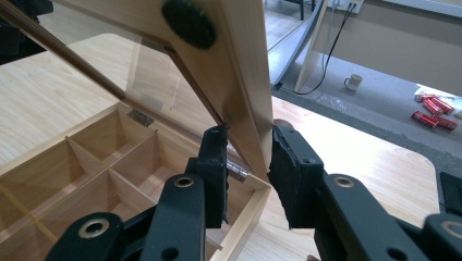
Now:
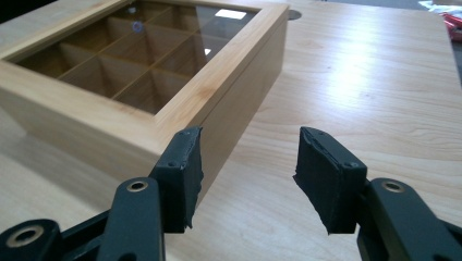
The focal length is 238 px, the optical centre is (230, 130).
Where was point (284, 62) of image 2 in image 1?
[264, 208]
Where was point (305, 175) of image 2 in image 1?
on the gripper
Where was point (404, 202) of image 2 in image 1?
on the gripper
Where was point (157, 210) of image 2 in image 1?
on the gripper
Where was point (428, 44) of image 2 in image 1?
[417, 208]
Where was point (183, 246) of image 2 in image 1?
out of view
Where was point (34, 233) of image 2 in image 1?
on the gripper
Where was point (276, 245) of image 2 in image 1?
out of view
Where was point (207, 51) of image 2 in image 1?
hidden
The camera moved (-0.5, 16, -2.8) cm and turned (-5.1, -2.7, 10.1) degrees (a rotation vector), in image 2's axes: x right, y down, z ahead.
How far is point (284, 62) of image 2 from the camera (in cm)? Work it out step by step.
Match in image 1: (264, 208)
Lens distortion: small
Corrected for the turn = (264, 208) rotated by (5.1, 2.7, -10.1) degrees = (286, 178)
Shift in y = 178 - 62 = 116 px
Pixels from centre = 178 - 130 = 48 px
Depth = (focal length * move down - pixels from centre * move ahead) / shift = (238 * 16 - 48 * (-2.8)) / 116 = (3808 - (-134.4)) / 116 = 3942.4 / 116 = 34.0 cm
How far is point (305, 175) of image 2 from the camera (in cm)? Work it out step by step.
Match in image 1: it moves with the camera, so can't triangulate
Depth: about 8.9 cm
